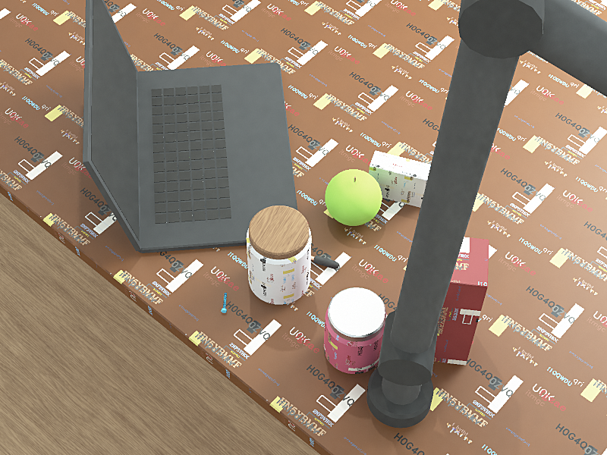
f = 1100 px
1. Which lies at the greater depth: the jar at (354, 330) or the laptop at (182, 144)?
The laptop.
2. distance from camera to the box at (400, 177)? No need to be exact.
160 centimeters.
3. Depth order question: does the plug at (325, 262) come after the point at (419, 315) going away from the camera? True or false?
True.
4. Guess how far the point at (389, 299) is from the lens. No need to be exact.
155 centimeters.
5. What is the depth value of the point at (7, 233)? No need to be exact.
256 centimeters.
